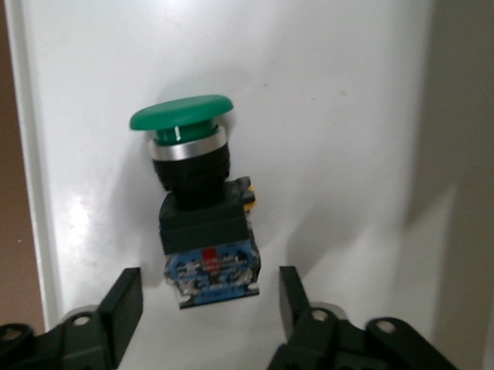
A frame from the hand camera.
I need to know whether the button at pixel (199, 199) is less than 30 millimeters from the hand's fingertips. no
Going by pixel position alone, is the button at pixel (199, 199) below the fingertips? no
